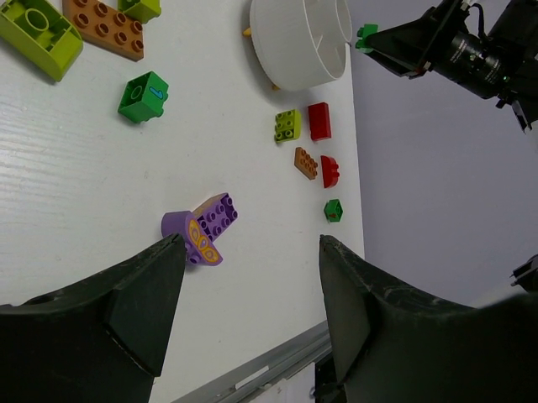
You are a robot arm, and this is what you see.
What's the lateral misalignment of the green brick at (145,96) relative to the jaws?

8.8 cm left

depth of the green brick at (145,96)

around 25.8 cm

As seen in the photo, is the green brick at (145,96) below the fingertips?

no

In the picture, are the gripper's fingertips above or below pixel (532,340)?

above

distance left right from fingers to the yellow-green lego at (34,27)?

13.8 cm left

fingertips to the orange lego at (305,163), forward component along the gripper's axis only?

around 32.1 cm

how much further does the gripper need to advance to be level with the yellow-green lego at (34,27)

around 13.3 cm

